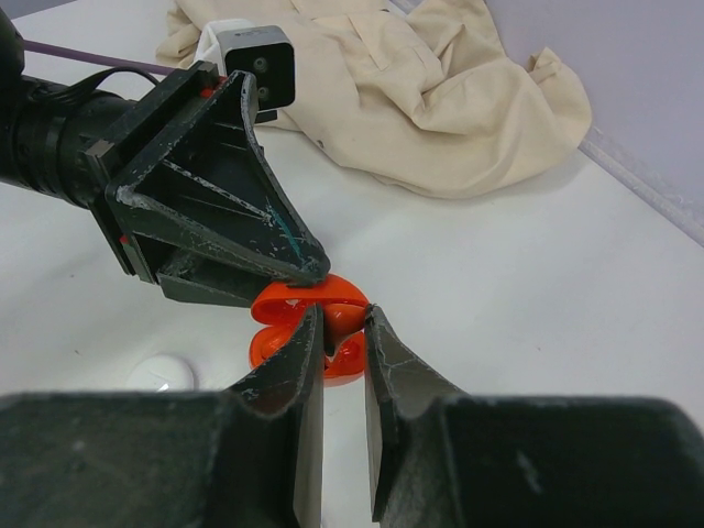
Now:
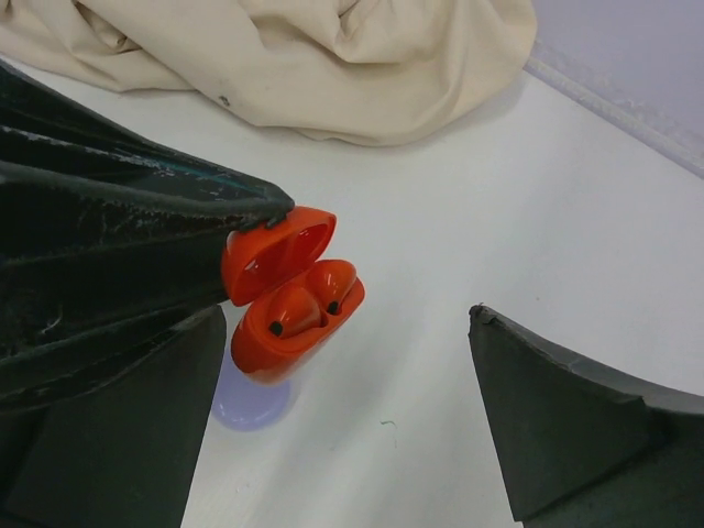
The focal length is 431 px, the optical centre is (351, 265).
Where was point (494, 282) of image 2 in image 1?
[503, 325]
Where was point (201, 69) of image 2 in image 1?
[309, 119]
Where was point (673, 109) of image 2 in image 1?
out of view
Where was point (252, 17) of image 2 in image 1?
[357, 84]
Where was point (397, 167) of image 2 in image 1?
[445, 216]
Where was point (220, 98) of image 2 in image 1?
[318, 141]
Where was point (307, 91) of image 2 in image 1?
[383, 146]
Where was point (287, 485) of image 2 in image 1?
hidden
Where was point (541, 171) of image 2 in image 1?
[575, 243]
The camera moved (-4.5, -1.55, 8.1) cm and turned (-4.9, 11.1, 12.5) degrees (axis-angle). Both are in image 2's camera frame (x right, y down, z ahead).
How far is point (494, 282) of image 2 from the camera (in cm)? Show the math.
Match in image 1: (503, 325)
Lens distortion: small
With the camera's turn undone = (503, 325) rotated by (4.9, -11.1, -12.5) degrees = (419, 262)
Shift in x = 419 − 494 = -75 px
Pixels from centre = 419 − 351 = 68 px
Depth = (focal length × move right − pixels from centre × move ahead) ÷ shift = (431 × (-4.5) − 68 × 8.1) ÷ (-75) = (-1939.5 − 550.8) ÷ (-75) = -2490.3 ÷ (-75) = 33.2 cm
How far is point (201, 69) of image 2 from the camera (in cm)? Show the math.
Match in image 1: (309, 119)
Lens distortion: small
With the camera's turn undone = (309, 119) rotated by (4.9, -11.1, -12.5) degrees = (182, 92)
Shift in y = 92 − 69 = 23 px
Pixels from centre = 92 − 265 = -173 px
Depth = (focal length × move down − pixels from centre × move ahead) ÷ shift = (431 × (-1.55) − (-173) × 8.1) ÷ 23 = (-668.05 − (-1401.3)) ÷ 23 = 733.25 ÷ 23 = 31.9 cm
